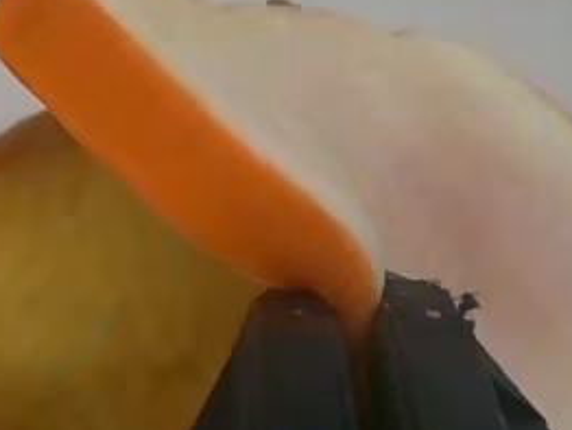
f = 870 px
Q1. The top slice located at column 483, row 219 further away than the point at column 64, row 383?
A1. yes

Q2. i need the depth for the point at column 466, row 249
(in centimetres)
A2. approx. 13.8 cm

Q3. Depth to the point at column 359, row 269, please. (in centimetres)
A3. approx. 8.5 cm

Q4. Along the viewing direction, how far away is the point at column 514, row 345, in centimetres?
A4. approx. 13.4 cm

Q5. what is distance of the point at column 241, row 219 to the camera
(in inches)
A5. approx. 3.4 in

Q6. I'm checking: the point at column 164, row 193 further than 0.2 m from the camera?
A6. no

